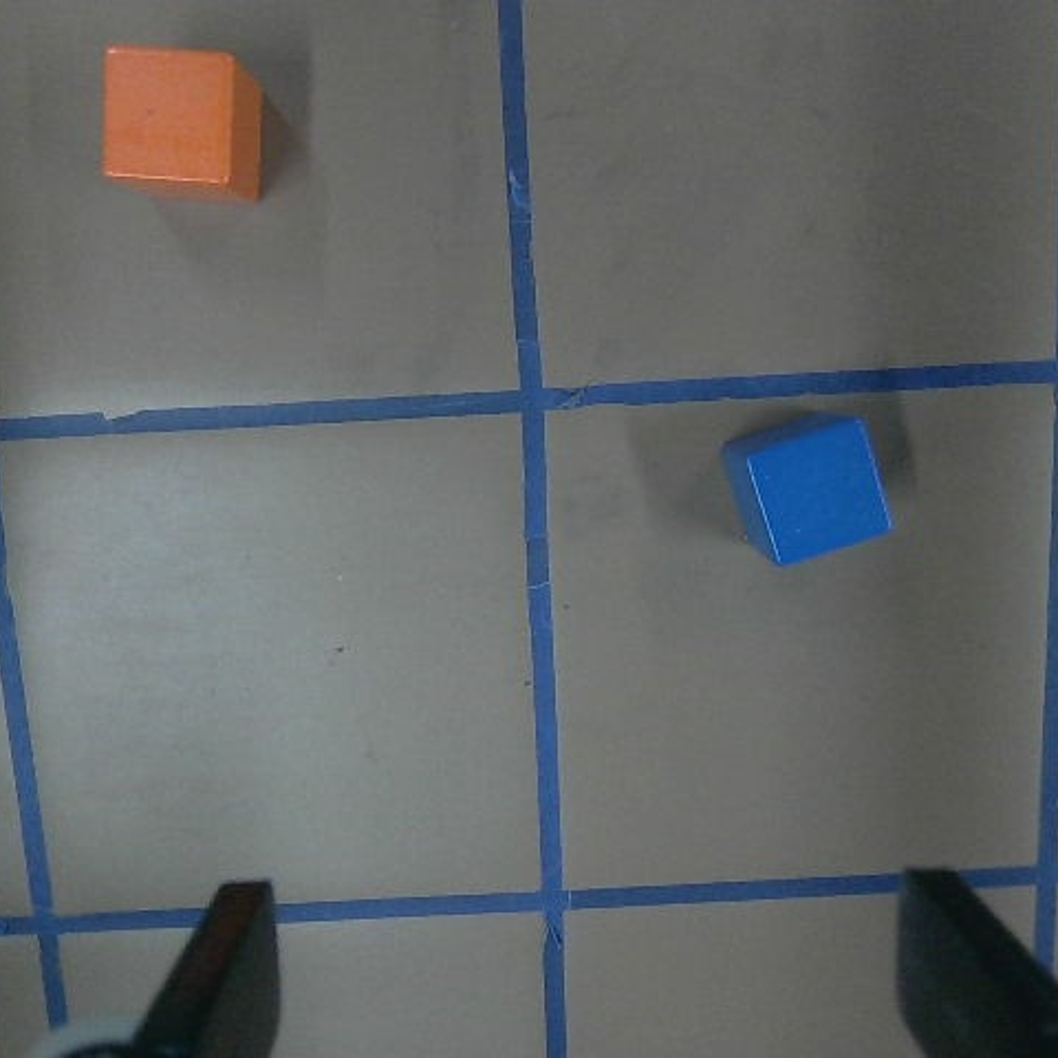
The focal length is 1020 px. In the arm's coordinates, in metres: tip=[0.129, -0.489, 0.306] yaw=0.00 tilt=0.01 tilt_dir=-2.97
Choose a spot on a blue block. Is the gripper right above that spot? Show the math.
Blue block: at (805, 483)
Going straight down, the gripper lands at: (541, 591)
Gap right in the picture ≈ 0.106 m
Gap up in the picture ≈ 0.051 m
Picture right, in the arm's axes = (cos(yaw), sin(yaw)) = (cos(0.00), sin(0.00)) = (1.000, 0.000)
Picture up, in the arm's axes = (-sin(yaw), cos(yaw)) = (0.000, 1.000)
Move = gap right × picture right + gap up × picture up = 0.106 × (1.000, 0.000) + 0.051 × (0.000, 1.000) = (0.106, 0.051) m
Target = tip + move = (0.129, -0.489) + (0.106, 0.051) = (0.235, -0.438) m
Distance to move = √(0.106² + 0.051²) = 0.118 m
Lined up (within 0.02 m)? 0.118 ≥ 0.02, so no
